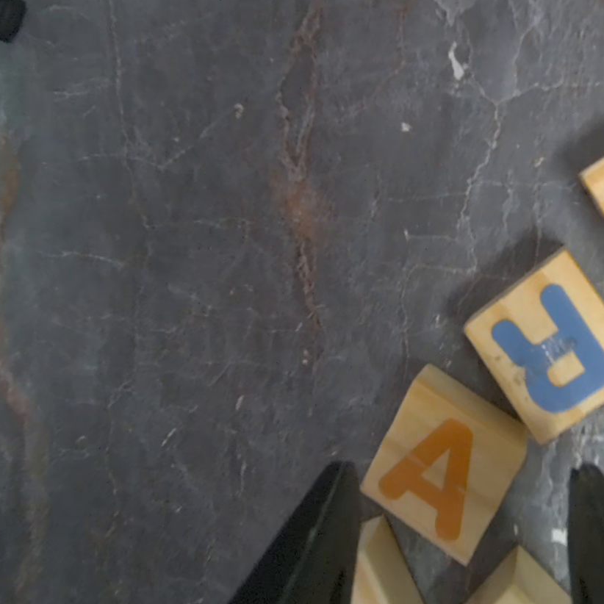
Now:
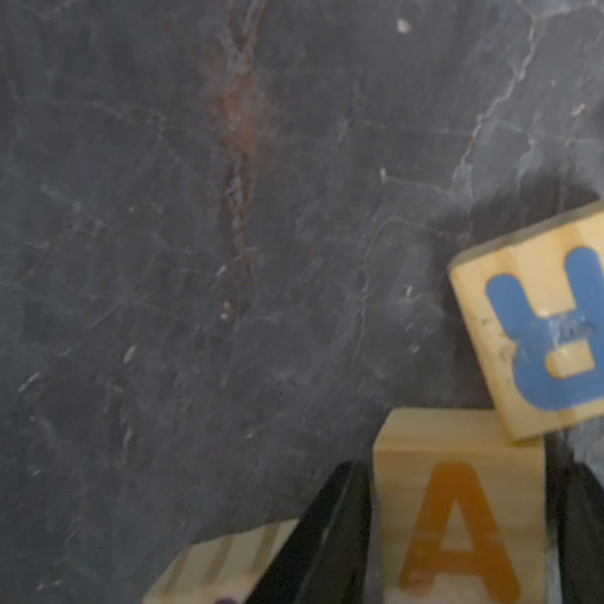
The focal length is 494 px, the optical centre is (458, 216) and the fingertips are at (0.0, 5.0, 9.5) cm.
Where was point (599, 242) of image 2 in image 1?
[561, 278]
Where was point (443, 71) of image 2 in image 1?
[438, 153]
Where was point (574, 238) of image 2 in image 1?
[543, 280]
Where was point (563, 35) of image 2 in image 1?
[519, 111]
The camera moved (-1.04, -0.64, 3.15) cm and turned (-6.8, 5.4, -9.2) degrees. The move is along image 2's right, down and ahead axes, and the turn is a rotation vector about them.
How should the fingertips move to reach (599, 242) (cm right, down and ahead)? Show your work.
Match in image 1: (561, 278)
Lens distortion: small
Corrected for the turn = (561, 278) rotated by (6.8, -5.4, 9.2) degrees = (506, 230)
Parallax in x = 506 - 599 = -93 px
Pixels from centre = 506 - 458 = 48 px
Depth = (focal length * move right - pixels from centre * move ahead) / parallax = (494 * (-1.04) - 48 * 3.15) / (-93) = (-513.76 - 151.2) / (-93) = -664.96 / (-93) = 7.2 cm
Right of the camera = (x - centre x) * depth / focal length = (599 - 458) * 7.2 / 494 = 2.1 cm
Down from the camera = (y - centre y) * depth / focal length = (242 - 216) * 7.2 / 494 = 0.4 cm
Offset = (right, down, depth) - fingertips = (2.1, 0.4, 7.2) - (0.0, 5.0, 9.5) = (2.1, -4.6, -2.3) cm
Would the fingertips close on that exact spot? no
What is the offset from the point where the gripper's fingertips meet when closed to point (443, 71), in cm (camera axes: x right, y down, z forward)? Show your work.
Match in image 1: (438, 153)
Lens distortion: small
Corrected for the turn = (438, 153) rotated by (6.8, -5.4, 9.2) degrees = (406, 85)
Parallax in x = 406 - 443 = -37 px
Pixels from centre = 406 - 458 = -52 px
Depth = (focal length * move right - pixels from centre * move ahead) / parallax = (494 * (-1.04) - (-52) * 3.15) / (-37) = (-513.76 - (-163.8)) / (-37) = -349.96 / (-37) = 9.5 cm
Right of the camera: about -0.3 cm
Down from the camera: about -2.6 cm
Offset = (right, down, depth) - fingertips = (-0.3, -2.6, 9.5) - (0.0, 5.0, 9.5) = (-0.3, -7.6, 0.0) cm
Would the fingertips close on that exact spot? no
